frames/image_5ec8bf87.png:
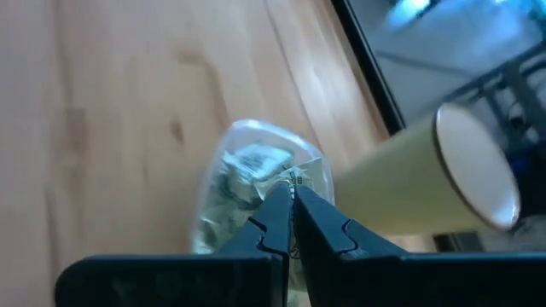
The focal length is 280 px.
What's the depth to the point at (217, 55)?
27.3 cm
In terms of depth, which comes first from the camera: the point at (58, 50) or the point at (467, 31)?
The point at (58, 50)
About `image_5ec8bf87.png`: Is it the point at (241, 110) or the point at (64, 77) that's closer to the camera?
The point at (64, 77)
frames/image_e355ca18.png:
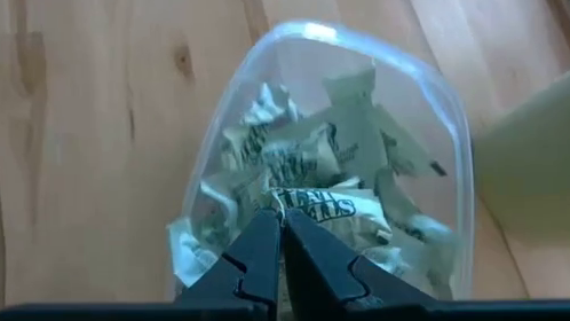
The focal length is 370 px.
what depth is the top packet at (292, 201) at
11.6 cm
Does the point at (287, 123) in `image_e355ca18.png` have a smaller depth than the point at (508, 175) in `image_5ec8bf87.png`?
Yes
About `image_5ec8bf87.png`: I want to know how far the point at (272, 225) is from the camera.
7.1 cm
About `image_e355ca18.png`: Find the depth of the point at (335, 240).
8.5 cm
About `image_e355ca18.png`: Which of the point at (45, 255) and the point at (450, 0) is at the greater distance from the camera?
The point at (450, 0)
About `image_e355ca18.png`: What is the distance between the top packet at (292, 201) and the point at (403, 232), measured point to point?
4.0 cm
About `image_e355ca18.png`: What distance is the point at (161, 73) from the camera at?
17.1 cm
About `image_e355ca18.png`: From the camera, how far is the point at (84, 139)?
15.2 cm
